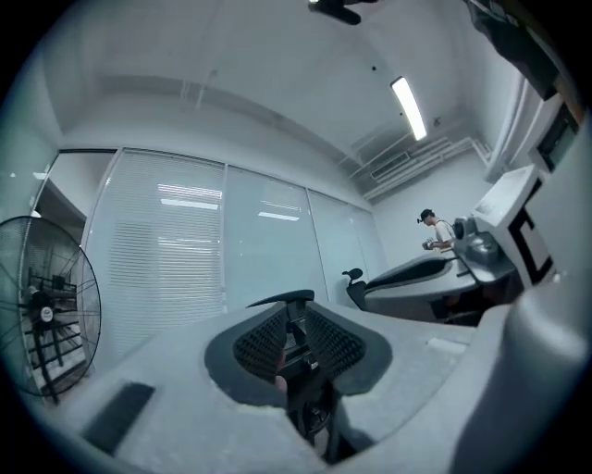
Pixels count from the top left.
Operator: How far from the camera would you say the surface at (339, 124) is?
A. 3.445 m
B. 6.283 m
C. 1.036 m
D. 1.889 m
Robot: D. 1.889 m
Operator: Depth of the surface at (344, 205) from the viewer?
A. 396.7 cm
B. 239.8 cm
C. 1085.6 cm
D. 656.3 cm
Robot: B. 239.8 cm
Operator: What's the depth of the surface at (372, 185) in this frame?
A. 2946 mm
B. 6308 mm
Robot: A. 2946 mm
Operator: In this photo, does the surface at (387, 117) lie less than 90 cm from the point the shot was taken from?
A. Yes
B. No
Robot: B. No
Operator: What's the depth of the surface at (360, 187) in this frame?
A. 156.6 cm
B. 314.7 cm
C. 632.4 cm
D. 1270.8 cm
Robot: B. 314.7 cm
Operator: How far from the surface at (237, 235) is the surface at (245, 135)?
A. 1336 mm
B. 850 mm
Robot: A. 1336 mm
